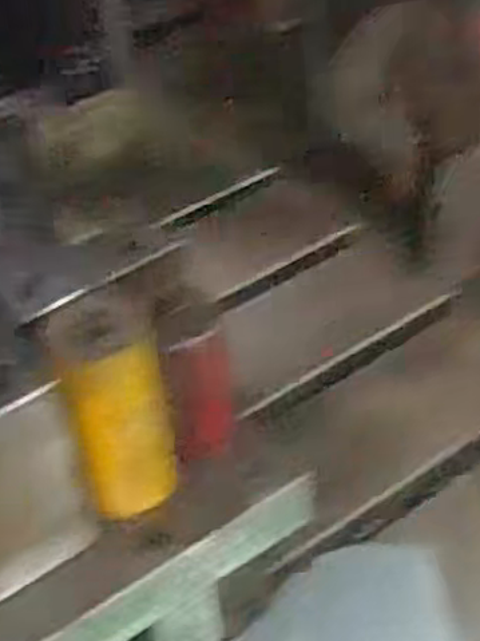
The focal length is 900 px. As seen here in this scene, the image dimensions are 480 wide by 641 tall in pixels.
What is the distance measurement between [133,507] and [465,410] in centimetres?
40.4

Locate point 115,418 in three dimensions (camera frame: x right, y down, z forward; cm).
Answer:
(-6.1, 4.8, 43.5)

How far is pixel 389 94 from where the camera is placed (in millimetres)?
1678

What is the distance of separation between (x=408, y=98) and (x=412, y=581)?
4.088 feet

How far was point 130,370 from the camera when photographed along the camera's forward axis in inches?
16.91

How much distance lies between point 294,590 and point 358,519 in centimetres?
15.3

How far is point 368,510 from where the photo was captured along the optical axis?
71.8 cm

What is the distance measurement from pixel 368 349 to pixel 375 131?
1.033m

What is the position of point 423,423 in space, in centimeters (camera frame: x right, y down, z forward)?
(15.8, 9.0, 77.6)

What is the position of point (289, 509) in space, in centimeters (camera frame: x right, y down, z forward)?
(2.9, 11.1, 52.1)

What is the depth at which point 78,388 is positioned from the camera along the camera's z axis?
420 mm

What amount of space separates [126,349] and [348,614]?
0.251 m

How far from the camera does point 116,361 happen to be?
0.426 m

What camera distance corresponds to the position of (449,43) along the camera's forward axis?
5.338 feet

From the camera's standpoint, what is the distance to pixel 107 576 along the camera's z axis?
18.06 inches

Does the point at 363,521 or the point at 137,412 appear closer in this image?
the point at 137,412

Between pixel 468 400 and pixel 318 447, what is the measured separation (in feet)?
0.454

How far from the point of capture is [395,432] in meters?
0.773

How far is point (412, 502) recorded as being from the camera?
0.718 meters
